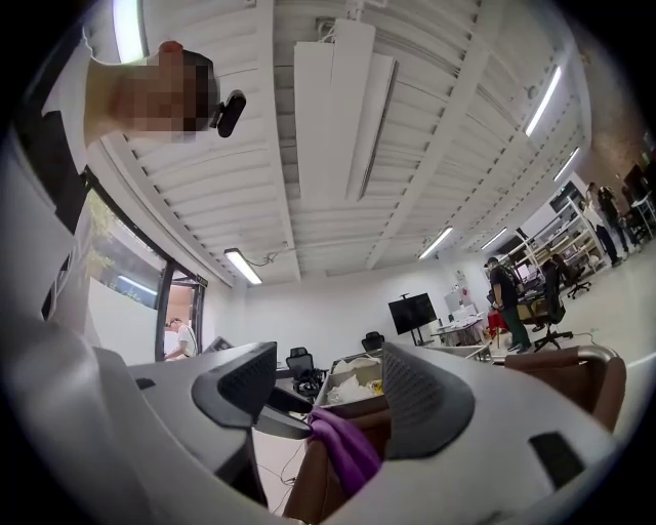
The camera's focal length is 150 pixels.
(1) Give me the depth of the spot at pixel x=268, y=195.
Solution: 1.76 metres.
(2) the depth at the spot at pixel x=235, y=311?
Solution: 3.06 metres.
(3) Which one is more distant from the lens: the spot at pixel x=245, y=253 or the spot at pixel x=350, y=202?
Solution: The spot at pixel x=245, y=253.
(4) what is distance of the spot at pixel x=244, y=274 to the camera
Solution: 2.49 metres.
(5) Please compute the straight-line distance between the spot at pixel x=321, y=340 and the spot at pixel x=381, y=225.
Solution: 2.80 metres.
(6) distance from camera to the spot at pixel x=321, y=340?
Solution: 3.28 metres.
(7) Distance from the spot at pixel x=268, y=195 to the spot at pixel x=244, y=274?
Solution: 1.46 metres.
